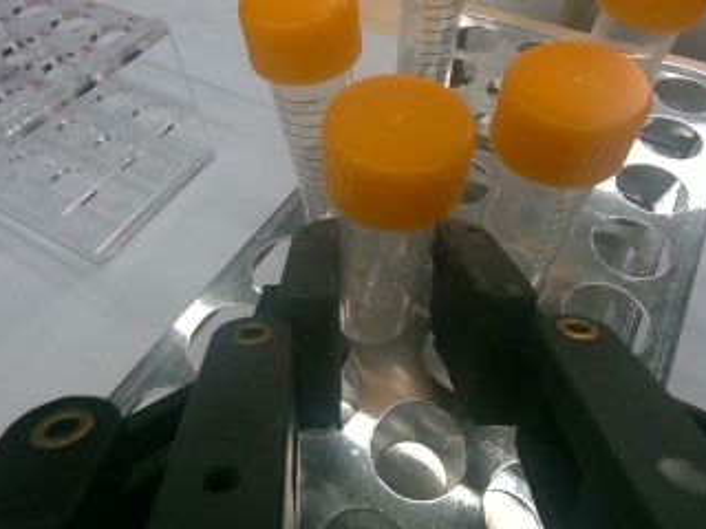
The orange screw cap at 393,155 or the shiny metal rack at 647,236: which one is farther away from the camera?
shiny metal rack
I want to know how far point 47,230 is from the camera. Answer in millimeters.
222
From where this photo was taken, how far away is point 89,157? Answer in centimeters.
20.3
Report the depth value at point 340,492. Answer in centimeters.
8.9
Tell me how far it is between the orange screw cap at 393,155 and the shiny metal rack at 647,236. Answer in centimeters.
9.2
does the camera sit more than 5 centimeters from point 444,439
yes
